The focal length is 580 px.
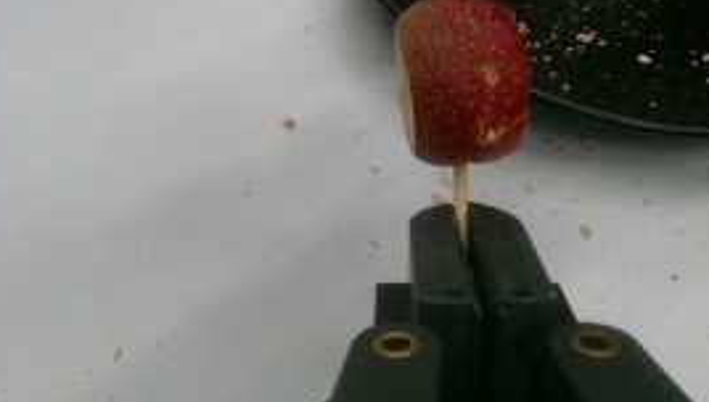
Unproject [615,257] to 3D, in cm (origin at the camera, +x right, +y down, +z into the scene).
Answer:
(7.5, 1.6, 15.8)

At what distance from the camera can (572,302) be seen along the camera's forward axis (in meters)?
0.15

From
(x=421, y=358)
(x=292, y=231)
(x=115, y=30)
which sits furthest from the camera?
(x=115, y=30)

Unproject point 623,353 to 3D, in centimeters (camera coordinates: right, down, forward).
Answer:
(3.1, 1.8, 6.4)

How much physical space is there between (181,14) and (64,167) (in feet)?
0.25

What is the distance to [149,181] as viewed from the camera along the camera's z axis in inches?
6.74

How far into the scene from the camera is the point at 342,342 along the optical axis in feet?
0.47

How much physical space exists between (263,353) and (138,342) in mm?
30

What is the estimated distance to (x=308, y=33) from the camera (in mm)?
213

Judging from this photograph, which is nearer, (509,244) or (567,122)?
(509,244)

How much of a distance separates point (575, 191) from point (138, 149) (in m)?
0.13

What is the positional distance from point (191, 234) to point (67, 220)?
0.111 ft

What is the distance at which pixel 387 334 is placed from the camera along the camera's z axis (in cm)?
7.1

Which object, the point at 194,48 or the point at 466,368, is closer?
the point at 466,368

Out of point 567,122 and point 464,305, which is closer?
point 464,305

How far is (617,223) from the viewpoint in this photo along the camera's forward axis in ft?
0.54

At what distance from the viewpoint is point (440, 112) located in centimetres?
8.1

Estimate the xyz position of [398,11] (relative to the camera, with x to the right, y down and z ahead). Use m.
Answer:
(0.014, -0.060, 0.185)

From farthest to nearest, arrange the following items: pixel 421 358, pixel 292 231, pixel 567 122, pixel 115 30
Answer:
pixel 115 30, pixel 567 122, pixel 292 231, pixel 421 358

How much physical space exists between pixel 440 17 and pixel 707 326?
0.396ft

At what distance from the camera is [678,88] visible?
0.18 m

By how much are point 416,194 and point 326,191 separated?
27 mm

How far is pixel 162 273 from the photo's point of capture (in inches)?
6.04
